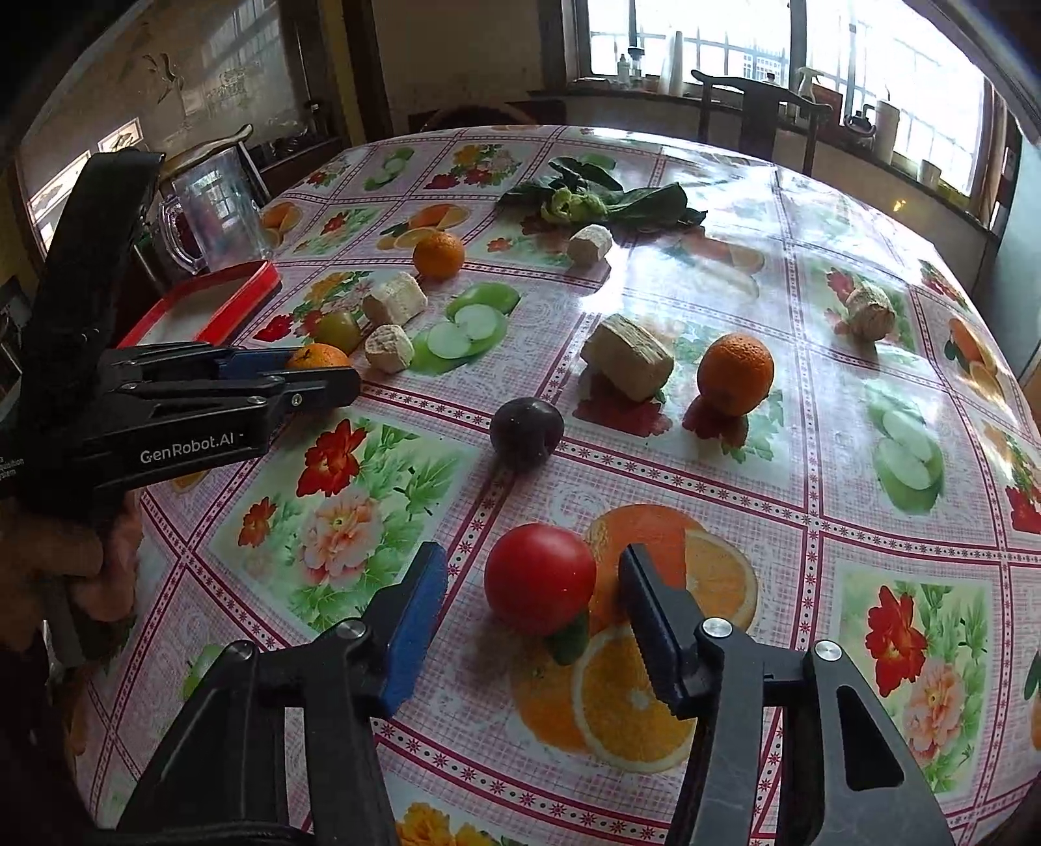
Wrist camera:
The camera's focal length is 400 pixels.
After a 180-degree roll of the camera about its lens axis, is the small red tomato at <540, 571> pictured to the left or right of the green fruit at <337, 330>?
Left
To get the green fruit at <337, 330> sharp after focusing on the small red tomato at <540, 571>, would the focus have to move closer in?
No
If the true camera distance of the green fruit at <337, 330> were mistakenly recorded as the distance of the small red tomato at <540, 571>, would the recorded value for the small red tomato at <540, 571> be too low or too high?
Too high
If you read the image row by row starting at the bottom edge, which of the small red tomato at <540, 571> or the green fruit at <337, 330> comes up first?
The small red tomato
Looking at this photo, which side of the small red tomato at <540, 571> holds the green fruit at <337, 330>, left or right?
Left
